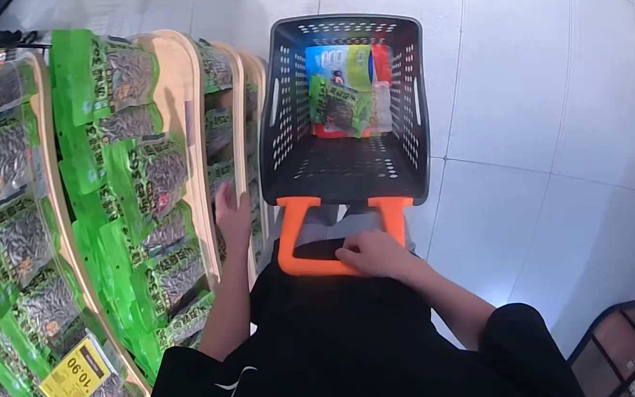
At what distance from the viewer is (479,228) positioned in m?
1.356

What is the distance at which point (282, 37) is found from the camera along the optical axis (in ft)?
2.315

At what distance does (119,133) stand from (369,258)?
0.555 m

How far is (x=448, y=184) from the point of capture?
1.276 meters

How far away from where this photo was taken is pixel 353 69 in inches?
36.15

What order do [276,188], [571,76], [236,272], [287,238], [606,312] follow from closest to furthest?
[236,272] < [287,238] < [276,188] < [571,76] < [606,312]

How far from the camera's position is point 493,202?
1.286m

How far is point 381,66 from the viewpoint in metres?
0.955

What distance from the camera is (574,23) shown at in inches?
34.63

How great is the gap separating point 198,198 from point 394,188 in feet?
1.642

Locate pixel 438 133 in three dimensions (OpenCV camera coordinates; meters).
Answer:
(0.516, -0.285, 1.177)

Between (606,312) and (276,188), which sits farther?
(606,312)

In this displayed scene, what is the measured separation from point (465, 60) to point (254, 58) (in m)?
0.882

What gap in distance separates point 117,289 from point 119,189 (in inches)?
9.60

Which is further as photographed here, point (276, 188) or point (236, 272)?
point (276, 188)

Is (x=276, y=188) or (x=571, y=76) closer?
(x=276, y=188)

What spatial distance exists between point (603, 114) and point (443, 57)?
1083mm

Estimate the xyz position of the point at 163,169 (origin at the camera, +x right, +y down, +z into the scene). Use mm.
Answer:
(-316, -60, 541)

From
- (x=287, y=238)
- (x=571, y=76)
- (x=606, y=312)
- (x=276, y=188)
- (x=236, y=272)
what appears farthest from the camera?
(x=606, y=312)

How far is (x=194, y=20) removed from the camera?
3.759ft

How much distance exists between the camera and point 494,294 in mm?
1513

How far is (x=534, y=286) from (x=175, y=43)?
2143mm

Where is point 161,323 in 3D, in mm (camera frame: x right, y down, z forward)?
(-389, 293, 600)
